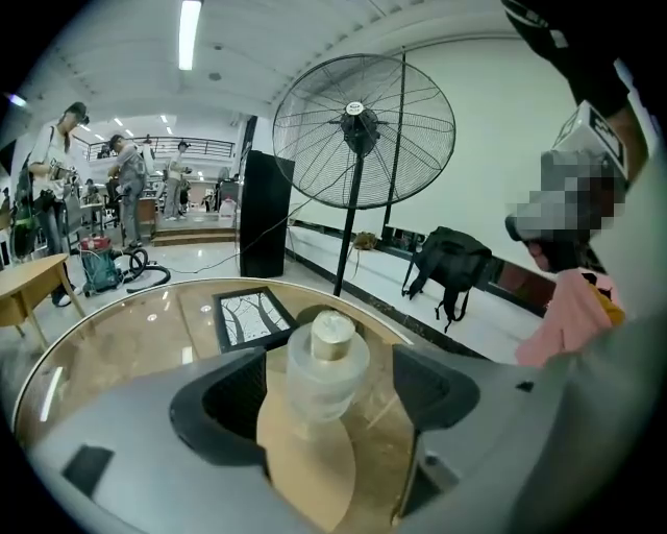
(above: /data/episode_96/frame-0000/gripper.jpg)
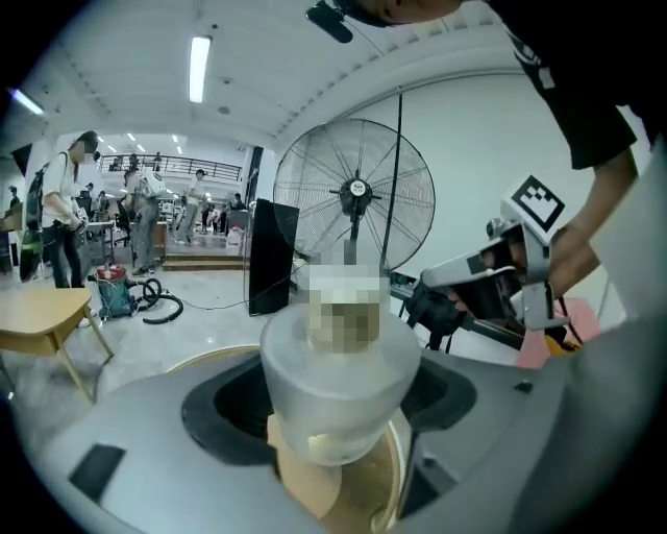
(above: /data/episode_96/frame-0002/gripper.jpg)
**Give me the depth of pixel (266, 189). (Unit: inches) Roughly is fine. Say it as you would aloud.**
one hundred thirty-seven inches

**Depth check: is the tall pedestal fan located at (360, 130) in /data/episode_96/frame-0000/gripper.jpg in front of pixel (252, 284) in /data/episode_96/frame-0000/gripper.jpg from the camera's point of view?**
no

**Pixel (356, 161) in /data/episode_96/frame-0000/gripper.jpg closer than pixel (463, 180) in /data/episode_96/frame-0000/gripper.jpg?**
yes

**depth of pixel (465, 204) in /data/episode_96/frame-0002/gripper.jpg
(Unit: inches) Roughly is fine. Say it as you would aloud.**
thirty-six inches

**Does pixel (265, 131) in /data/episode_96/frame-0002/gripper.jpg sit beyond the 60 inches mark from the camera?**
yes

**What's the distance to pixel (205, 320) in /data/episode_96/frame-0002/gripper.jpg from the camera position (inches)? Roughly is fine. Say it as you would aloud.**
forty-seven inches

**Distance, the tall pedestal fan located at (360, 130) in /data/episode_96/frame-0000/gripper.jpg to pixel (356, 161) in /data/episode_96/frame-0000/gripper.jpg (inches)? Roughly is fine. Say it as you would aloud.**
five inches

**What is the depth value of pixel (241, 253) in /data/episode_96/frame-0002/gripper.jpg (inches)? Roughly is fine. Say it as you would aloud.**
one hundred twenty-six inches

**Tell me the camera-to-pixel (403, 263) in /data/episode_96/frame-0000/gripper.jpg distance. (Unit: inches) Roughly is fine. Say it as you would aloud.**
forty-nine inches

